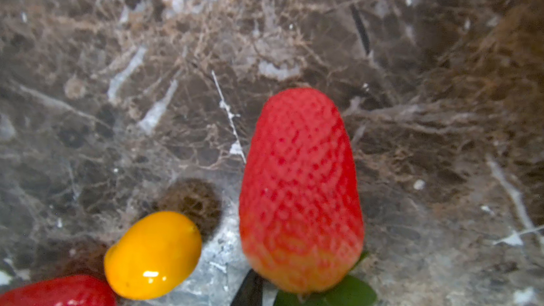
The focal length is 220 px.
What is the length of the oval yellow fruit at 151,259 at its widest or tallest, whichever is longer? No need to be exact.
close to 4 cm
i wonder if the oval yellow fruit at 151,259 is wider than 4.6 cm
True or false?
false
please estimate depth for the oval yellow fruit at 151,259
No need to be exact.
The camera is 8 cm from the oval yellow fruit at 151,259.
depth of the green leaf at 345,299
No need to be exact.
7 cm.
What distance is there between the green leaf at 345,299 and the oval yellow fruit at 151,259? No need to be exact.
roughly 7 cm
